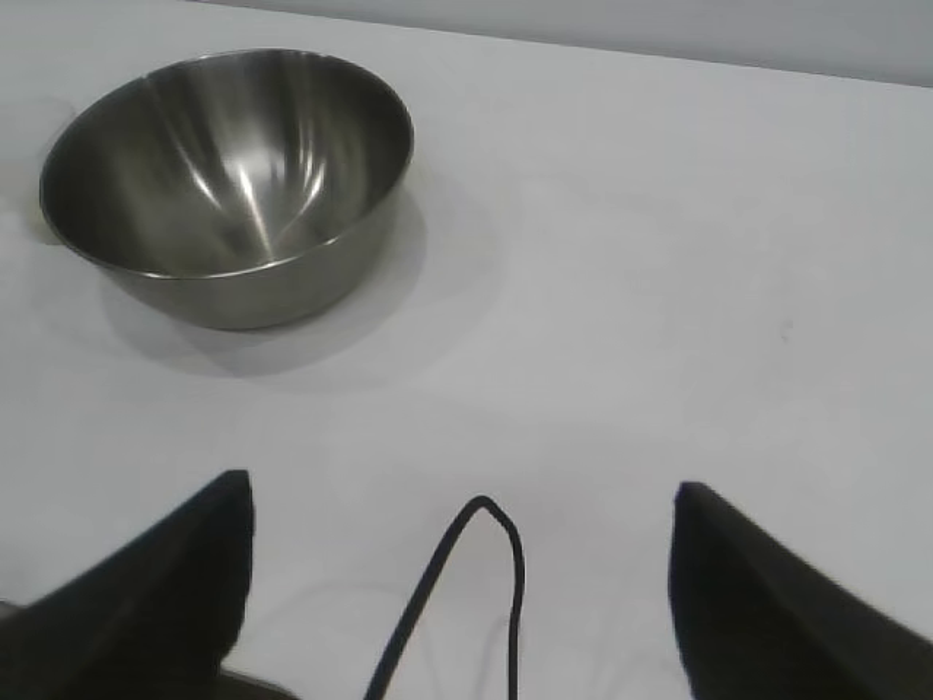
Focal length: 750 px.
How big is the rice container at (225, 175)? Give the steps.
Actual span ≈ 20.1 cm
Opposite edges: (62, 134), (391, 226)
Apparent span = √((391 − 62)² + (226 − 134)²) = 342 px
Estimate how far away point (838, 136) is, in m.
0.60
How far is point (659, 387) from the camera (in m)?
0.44
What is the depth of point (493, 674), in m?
0.33
